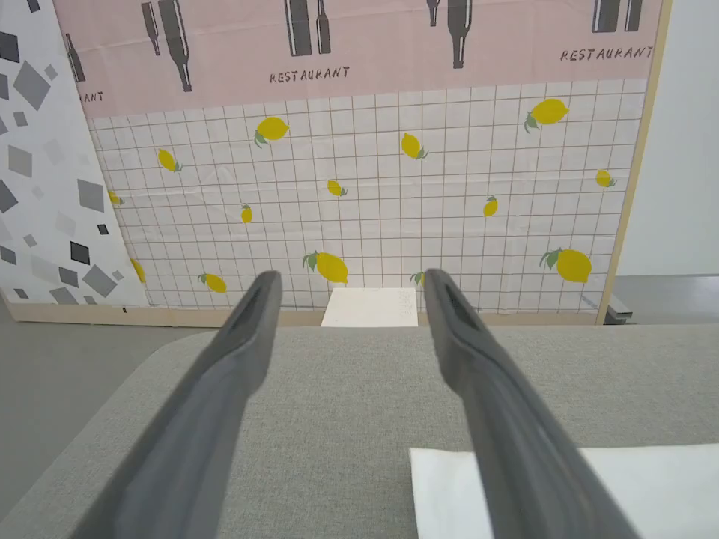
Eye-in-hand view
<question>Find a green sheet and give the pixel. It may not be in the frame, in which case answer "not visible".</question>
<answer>not visible</answer>
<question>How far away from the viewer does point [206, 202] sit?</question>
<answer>92.7 cm</answer>
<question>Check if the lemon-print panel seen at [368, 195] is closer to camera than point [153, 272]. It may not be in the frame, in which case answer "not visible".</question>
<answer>yes</answer>
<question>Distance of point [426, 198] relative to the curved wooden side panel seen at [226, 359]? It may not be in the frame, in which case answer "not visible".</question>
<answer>not visible</answer>
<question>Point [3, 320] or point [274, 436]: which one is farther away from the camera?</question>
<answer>point [3, 320]</answer>
